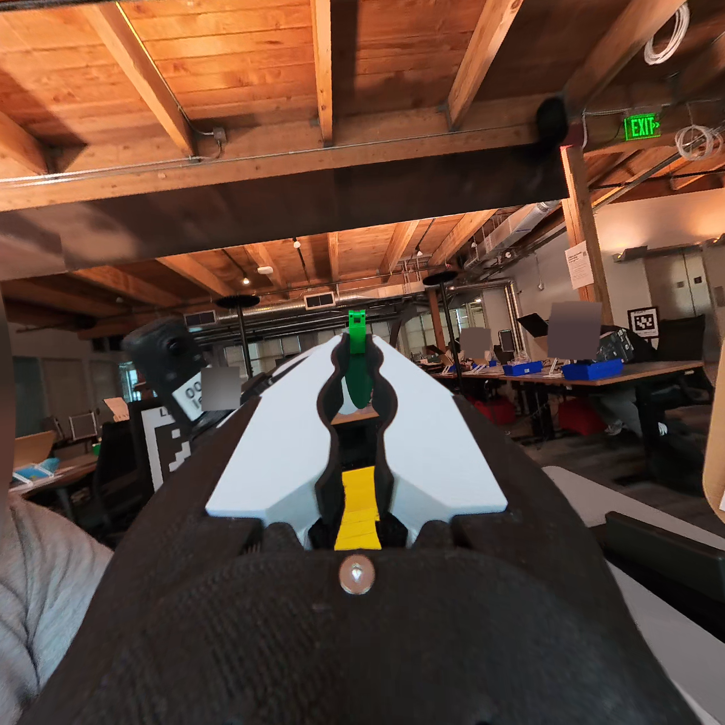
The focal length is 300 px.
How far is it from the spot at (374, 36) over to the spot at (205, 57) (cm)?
~124.7 centimeters
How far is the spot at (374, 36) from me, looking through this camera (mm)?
~2265 millimeters
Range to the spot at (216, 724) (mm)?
~37 millimeters
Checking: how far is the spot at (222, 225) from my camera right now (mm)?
~2856 millimeters
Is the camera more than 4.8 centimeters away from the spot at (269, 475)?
yes
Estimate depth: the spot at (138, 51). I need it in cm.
~199.1 centimeters
